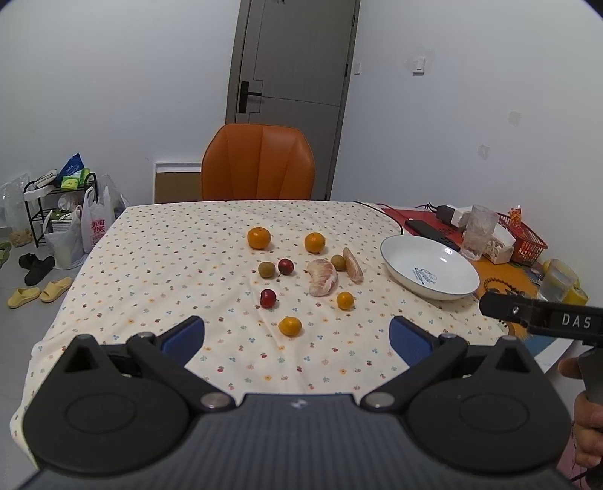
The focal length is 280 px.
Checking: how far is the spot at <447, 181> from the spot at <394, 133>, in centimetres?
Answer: That's roughly 51.3 cm.
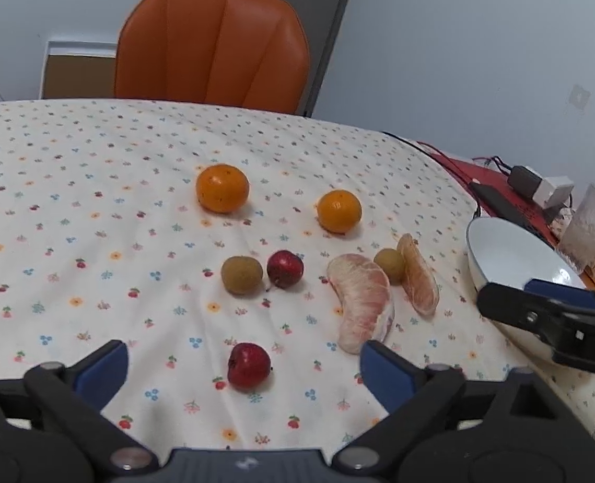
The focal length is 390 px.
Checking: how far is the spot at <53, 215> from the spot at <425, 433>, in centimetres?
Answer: That's roughly 28.9 cm.
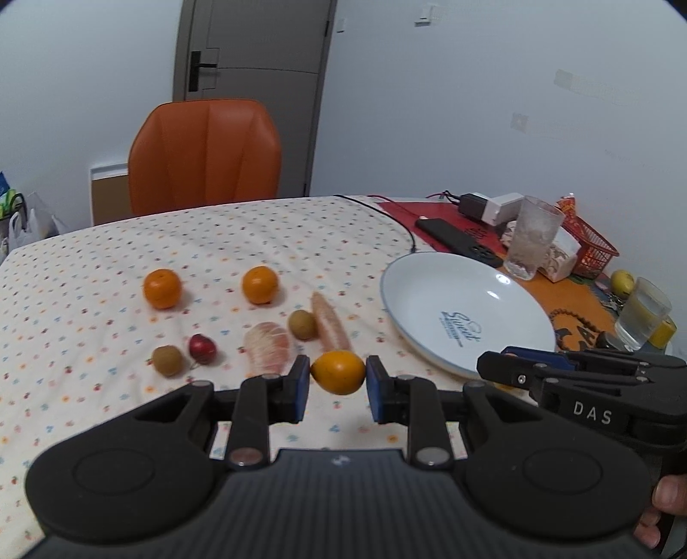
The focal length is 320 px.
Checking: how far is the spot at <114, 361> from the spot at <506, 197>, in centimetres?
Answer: That's roughly 75.4 cm.
